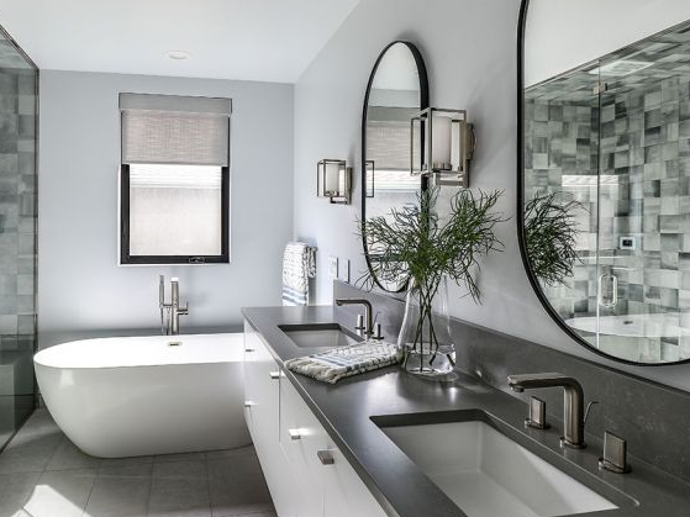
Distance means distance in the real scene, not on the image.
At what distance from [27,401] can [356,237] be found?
2.63 meters

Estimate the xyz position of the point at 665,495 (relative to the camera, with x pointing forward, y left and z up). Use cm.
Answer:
(108, -54, -40)

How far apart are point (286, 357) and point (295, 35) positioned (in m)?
2.28

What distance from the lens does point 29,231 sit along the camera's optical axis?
14.5 ft

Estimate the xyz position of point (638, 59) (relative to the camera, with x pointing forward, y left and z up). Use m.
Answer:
(1.26, -0.57, 0.38)

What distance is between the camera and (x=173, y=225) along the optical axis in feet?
15.9

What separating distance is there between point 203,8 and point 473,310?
7.31 ft

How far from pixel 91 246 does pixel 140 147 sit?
0.79 metres

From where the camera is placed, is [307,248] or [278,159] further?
[278,159]

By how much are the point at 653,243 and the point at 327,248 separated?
2839mm

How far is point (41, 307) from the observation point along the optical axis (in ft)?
15.0

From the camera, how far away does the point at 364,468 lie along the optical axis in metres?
1.18

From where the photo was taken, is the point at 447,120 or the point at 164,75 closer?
the point at 447,120

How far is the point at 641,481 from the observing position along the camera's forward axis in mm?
1139

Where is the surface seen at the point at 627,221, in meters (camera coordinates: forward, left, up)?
(1.29, -0.56, 0.07)

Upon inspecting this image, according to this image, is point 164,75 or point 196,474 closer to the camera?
point 196,474

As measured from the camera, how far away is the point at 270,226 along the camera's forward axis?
500 cm

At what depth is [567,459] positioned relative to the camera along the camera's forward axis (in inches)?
48.4

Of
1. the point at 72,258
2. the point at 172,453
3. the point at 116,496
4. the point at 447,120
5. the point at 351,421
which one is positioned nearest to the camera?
the point at 351,421

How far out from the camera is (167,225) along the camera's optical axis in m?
4.82

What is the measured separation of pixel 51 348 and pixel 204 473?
1442 mm

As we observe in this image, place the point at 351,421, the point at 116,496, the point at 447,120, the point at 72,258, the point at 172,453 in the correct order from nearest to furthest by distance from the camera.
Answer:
the point at 351,421 → the point at 447,120 → the point at 116,496 → the point at 172,453 → the point at 72,258

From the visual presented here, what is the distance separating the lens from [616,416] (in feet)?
4.27
